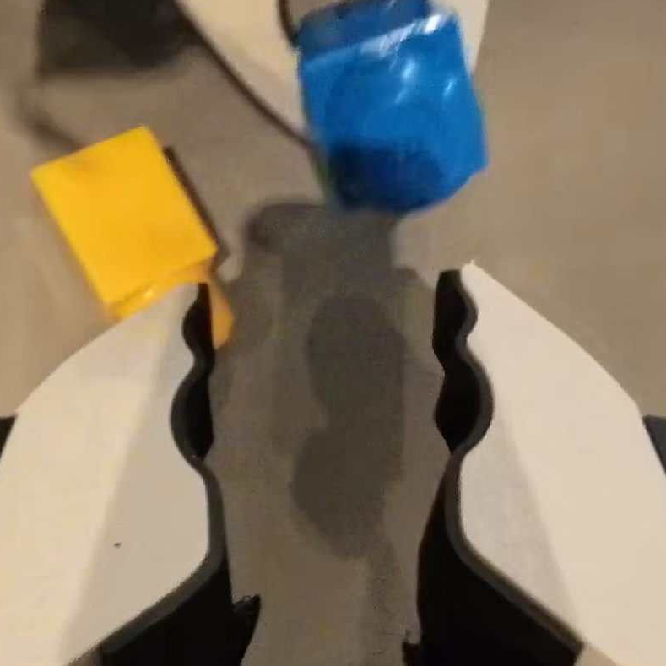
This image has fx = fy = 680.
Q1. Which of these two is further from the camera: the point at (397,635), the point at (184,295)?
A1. For the point at (397,635) versus the point at (184,295), the deeper object is the point at (397,635).

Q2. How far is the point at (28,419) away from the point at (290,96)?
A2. Measured point to point, the point at (28,419) and the point at (290,96) are 12.1 cm apart.

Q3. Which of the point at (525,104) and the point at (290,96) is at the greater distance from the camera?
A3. Between the point at (525,104) and the point at (290,96), the greater distance from the camera belongs to the point at (525,104).

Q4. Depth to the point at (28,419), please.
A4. In this image, the depth of the point at (28,419) is roughly 9.0 cm.

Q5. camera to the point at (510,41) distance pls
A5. The camera's distance to the point at (510,41) comes out to 25.4 cm.

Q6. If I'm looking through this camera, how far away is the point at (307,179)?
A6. Along the camera's viewing axis, the point at (307,179) is 22.2 cm out.

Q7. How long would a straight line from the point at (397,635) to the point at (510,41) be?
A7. The distance of the point at (397,635) from the point at (510,41) is about 21.0 cm.

